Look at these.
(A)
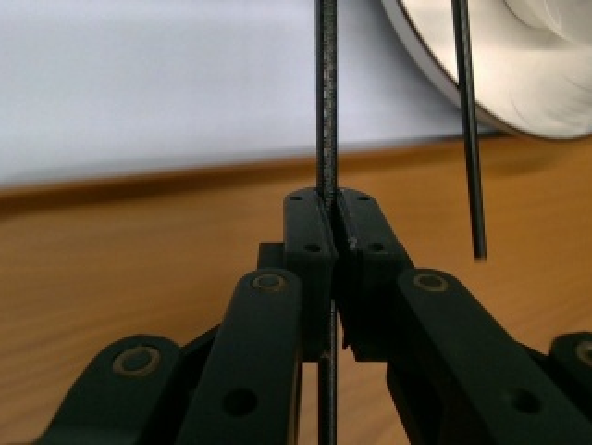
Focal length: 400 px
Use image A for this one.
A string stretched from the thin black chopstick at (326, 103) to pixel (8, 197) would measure 9.2 centimeters.
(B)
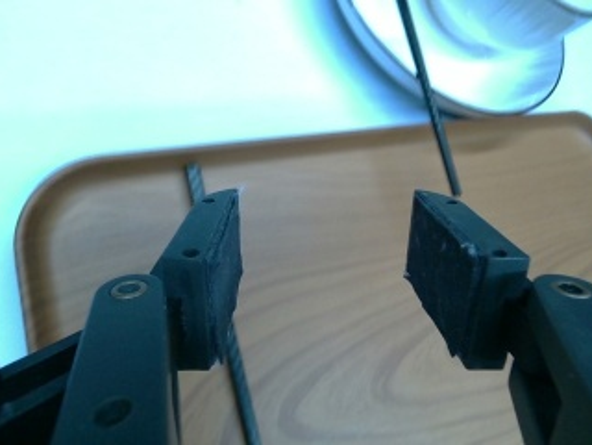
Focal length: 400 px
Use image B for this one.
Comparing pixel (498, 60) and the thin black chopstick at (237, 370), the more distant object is pixel (498, 60).
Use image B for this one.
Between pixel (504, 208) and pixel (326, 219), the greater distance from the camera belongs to pixel (504, 208).
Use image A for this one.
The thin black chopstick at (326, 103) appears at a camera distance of 9.6 centimeters.
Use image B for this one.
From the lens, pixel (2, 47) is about 16.5 centimeters away.
